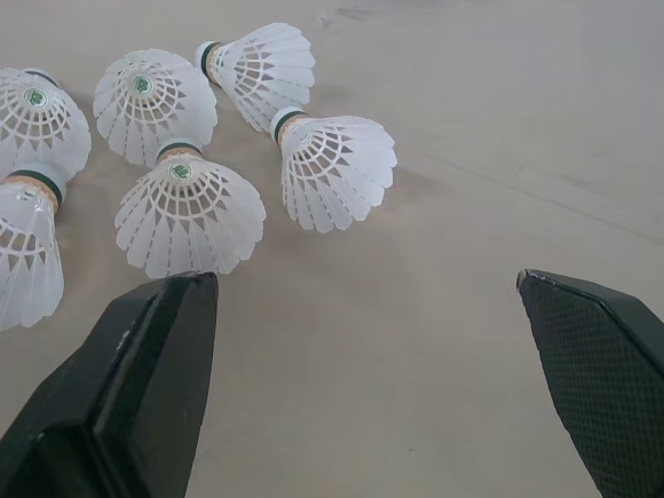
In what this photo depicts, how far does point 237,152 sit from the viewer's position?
241 mm

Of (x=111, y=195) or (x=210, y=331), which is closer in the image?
(x=210, y=331)

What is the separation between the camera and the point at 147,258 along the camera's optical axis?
0.194 metres

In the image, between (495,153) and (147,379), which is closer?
(147,379)

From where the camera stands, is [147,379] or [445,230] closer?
[147,379]

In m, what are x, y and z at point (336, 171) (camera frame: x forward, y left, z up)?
(0.226, -0.002, 0.039)

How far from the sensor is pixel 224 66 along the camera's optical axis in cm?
27.2

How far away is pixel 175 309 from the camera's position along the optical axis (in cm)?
7.3

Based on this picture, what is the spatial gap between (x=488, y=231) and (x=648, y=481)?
0.169 m

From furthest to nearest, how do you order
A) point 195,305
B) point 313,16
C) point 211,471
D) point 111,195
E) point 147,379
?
1. point 313,16
2. point 111,195
3. point 211,471
4. point 195,305
5. point 147,379

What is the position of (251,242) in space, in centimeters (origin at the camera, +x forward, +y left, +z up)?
(20.3, 3.7, 0.3)

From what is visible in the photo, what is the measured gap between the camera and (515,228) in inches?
8.94

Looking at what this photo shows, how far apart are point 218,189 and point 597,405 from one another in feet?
0.574

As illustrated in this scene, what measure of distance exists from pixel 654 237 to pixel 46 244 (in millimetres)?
298

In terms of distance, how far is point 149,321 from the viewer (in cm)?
6.8

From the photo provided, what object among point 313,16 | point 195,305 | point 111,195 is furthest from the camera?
point 313,16

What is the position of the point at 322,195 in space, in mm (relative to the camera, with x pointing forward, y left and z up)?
(221, 5, 27)

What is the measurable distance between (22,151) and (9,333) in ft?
0.345

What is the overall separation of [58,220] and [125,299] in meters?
0.160

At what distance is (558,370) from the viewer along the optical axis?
86 mm

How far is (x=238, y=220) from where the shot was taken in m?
0.205

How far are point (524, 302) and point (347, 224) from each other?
12.4 cm

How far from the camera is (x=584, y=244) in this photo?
22.6cm
